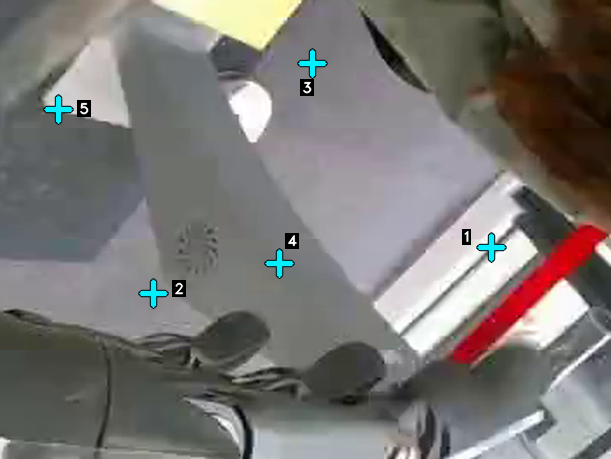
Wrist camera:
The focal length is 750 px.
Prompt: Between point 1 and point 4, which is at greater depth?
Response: Seen from the camera, of point 1 and point 4 the further one is point 1.

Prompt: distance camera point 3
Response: Point 3 sits 2.00 m from the camera.

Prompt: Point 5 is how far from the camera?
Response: Point 5 lies at roughly 1.62 m from the camera.

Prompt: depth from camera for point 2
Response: Point 2 has a depth from the camera of 2.47 m.

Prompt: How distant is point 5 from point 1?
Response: The distance from point 1 to point 5 is 2.67 m.

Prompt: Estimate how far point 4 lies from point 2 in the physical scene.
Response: The actual distance between point 2 and point 4 is close to 1.30 m.

